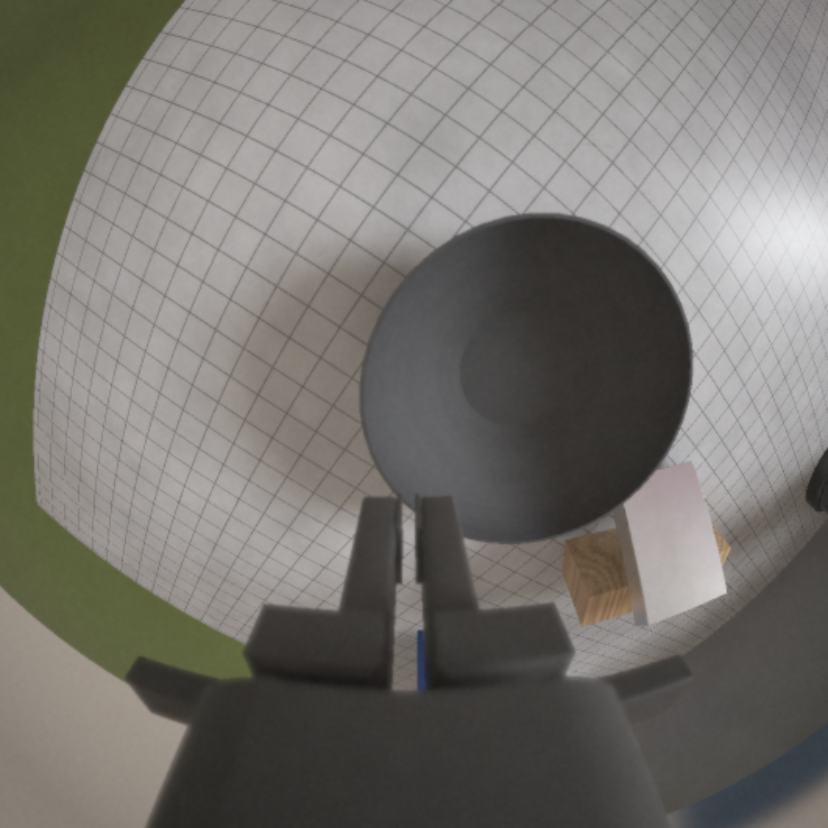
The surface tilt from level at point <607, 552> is 90°.
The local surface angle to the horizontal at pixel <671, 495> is 54°.
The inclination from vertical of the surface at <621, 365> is 57°.
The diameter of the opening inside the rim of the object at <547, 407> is 15.1 centimetres.
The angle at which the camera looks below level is 65°.
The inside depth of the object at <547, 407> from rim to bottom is 4.6 centimetres.
